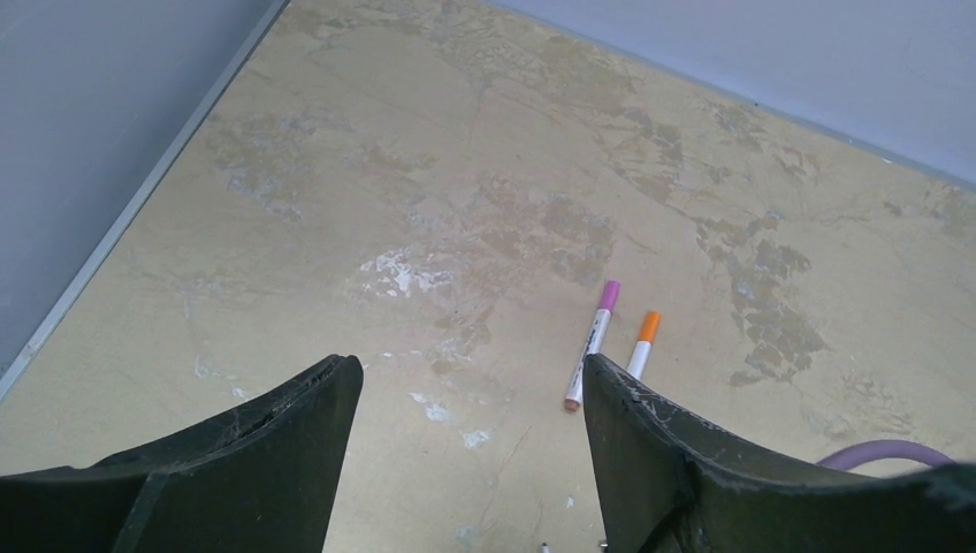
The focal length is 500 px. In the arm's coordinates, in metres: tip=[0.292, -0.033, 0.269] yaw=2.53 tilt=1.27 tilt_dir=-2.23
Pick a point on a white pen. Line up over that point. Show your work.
White pen: pixel (611, 290)
Where the gripper would land: (426, 446)
Gap right in the image ≈ 0.158 m
Gap up in the image ≈ 0.137 m
Image right, in the arm's axes = (cos(yaw), sin(yaw)) = (cos(2.53), sin(2.53)) = (-0.819, 0.574)
Image up, in the arm's axes = (-sin(yaw), cos(yaw)) = (-0.574, -0.819)
Move = gap right × image right + gap up × image up = 0.158 × (-0.819, 0.574) + 0.137 × (-0.574, -0.819) = (-0.208, -0.022) m
Target = tip + move = (0.292, -0.033) + (-0.208, -0.022) = (0.084, -0.055) m
Distance to move = √((-0.208)² + (-0.022)²) = 0.209 m
Lined up before moving (within 0.02 m)? 0.209 ≥ 0.02, so no
